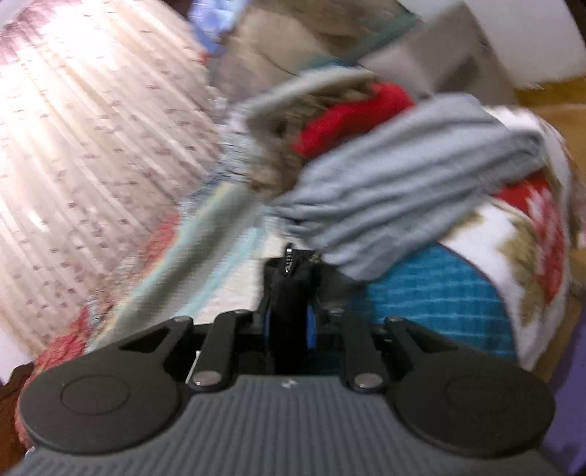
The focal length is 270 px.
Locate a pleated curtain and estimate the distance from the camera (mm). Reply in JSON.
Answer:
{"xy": [91, 146], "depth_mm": 1035}

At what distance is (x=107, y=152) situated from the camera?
107.5cm

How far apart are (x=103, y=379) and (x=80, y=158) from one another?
1494mm

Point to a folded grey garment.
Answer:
(403, 175)

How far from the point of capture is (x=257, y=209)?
690 mm

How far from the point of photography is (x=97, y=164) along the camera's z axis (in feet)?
3.505

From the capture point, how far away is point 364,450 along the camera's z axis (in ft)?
0.126

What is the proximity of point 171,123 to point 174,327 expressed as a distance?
53.55 inches

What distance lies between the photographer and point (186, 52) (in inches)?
42.53

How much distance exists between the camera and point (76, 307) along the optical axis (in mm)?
1134

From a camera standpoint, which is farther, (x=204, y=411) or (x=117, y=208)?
(x=117, y=208)

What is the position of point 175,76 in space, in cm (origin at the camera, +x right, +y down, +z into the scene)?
(-59.7, -83.4, 109.5)

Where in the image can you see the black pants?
(288,293)

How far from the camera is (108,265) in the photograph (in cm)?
118.0

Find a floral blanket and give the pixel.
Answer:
[523, 234]

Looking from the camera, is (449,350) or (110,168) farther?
(110,168)

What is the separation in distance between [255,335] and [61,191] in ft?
5.041

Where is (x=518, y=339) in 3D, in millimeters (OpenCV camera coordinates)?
(163, 70, 143)

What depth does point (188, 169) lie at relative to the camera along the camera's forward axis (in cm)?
123.8

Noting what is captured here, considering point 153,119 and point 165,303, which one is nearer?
point 165,303

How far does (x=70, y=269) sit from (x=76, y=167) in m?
0.531

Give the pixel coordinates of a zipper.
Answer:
[288,262]
